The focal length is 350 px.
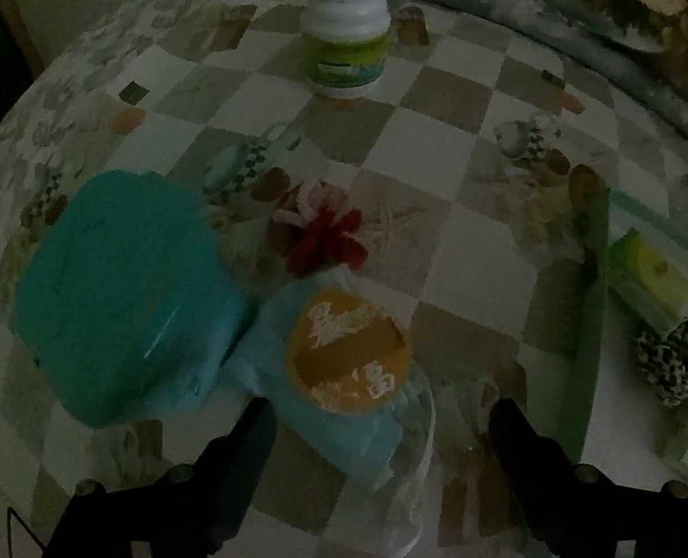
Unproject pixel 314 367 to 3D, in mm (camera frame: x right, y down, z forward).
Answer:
(-12, 34, 134)

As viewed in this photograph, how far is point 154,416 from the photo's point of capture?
11.5 centimetres

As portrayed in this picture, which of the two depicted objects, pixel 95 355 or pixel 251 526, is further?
pixel 251 526

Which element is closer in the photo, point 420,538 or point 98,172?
point 420,538

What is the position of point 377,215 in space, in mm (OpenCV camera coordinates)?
(19, -37, 201)

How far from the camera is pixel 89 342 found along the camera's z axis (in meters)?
0.09

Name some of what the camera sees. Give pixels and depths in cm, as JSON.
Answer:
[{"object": "orange sticker", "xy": [345, 360], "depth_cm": 13.6}]

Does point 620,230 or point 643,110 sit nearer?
point 620,230

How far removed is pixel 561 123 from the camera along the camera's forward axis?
0.765 ft

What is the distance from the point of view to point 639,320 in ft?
0.55

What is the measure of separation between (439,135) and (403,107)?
0.121 feet

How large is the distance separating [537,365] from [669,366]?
84mm

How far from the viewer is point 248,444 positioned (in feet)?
0.30

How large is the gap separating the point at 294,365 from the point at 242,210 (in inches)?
4.40

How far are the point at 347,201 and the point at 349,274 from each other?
43 mm

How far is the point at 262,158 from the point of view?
0.22 m

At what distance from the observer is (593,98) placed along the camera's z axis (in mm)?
250

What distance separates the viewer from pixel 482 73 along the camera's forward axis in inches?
9.95
